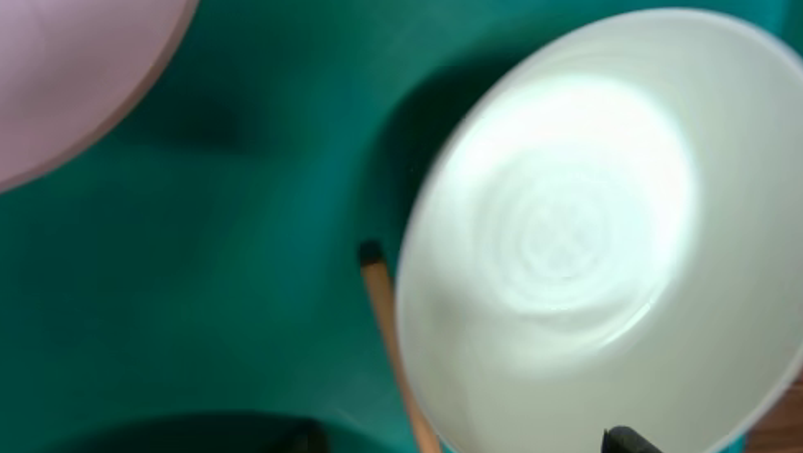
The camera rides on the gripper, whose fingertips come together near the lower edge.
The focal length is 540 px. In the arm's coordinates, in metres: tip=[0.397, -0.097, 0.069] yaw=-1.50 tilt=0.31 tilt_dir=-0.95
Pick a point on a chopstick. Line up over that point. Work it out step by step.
Chopstick: pixel (372, 262)
Going straight down, the gripper lands at: (434, 380)
Gap right in the picture ≈ -0.008 m
Gap up in the picture ≈ 0.015 m
Picture right, in the arm's axes = (cos(yaw), sin(yaw)) = (cos(-1.50), sin(-1.50)) = (0.071, -0.997)
Picture up, in the arm's axes = (-sin(yaw), cos(yaw)) = (0.997, 0.071)
Move = gap right · picture right + gap up · picture up = -0.008 · (0.071, -0.997) + 0.015 · (0.997, 0.071) = (0.014, 0.009) m
Goal = tip + move = (0.397, -0.097) + (0.014, 0.009) = (0.411, -0.088) m
Length of the move = √(0.014² + 0.009²) = 0.017 m
Lined up before the move (within 0.02 m)? 0.017 < 0.02, so yes
